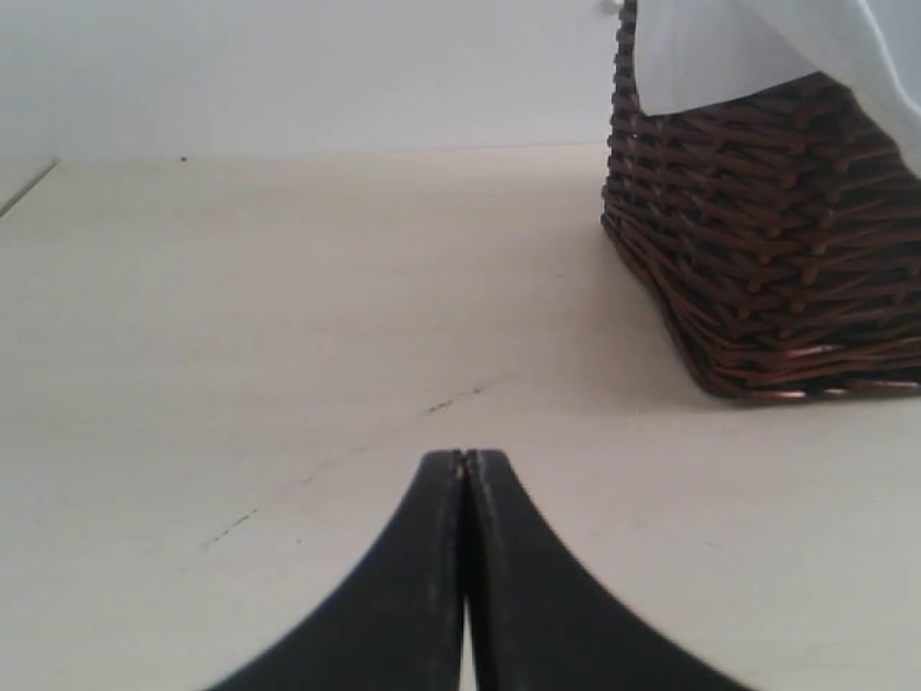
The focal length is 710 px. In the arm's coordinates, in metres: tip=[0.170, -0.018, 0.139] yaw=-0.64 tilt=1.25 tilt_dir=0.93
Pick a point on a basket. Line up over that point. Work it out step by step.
Basket: pixel (777, 245)
Spot straight below the gripper: below the picture
Gap right in the picture ≈ 0.154 m
Gap up in the picture ≈ 0.215 m
Picture right, in the arm's axes = (cos(yaw), sin(yaw)) = (cos(-0.64), sin(-0.64)) = (0.802, -0.597)
Picture up, in the arm's axes = (-sin(yaw), cos(yaw)) = (0.597, 0.802)
Move = gap right × picture right + gap up × picture up = 0.154 × (0.802, -0.597) + 0.215 × (0.597, 0.802) = (0.252, 0.080) m
Goal = tip + move = (0.170, -0.018) + (0.252, 0.080) = (0.422, 0.062) m
Distance to move = √(0.252² + 0.080²) = 0.264 m
Lined up before moving (within 0.02 m)? 0.264 ≥ 0.02, so no
